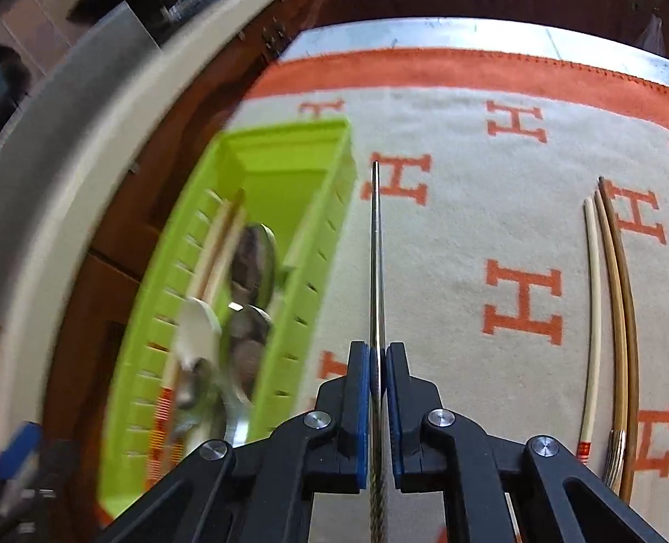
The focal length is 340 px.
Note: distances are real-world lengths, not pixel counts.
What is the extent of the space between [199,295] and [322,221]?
113 millimetres

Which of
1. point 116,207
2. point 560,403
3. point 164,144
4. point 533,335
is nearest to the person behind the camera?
point 560,403

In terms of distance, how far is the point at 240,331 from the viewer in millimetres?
184

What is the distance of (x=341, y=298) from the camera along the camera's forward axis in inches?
8.00

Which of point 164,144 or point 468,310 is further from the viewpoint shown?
point 164,144

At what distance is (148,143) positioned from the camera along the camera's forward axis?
0.972 feet

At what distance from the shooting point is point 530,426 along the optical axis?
13.8 cm

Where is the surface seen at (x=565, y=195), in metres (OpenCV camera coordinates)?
(0.150, -0.051, 0.179)

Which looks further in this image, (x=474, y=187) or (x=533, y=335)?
(x=474, y=187)

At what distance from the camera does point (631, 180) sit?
0.164 metres

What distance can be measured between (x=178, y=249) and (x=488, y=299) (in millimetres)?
208

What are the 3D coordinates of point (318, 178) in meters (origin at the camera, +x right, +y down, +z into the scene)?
(-0.013, -0.070, 0.247)

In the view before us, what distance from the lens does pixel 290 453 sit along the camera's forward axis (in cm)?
6.7

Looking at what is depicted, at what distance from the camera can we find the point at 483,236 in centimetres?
18.8

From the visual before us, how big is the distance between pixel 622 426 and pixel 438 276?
142 mm

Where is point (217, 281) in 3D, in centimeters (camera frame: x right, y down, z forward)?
(-8.5, 0.7, 23.3)

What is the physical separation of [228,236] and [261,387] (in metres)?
0.136

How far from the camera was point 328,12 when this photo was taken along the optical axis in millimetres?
545

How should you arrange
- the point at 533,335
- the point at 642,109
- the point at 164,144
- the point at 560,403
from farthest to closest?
the point at 164,144 > the point at 642,109 > the point at 533,335 > the point at 560,403

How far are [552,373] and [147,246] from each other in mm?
377

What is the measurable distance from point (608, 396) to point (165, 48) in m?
0.533

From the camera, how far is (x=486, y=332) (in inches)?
6.53

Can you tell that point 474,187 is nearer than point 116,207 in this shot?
Yes
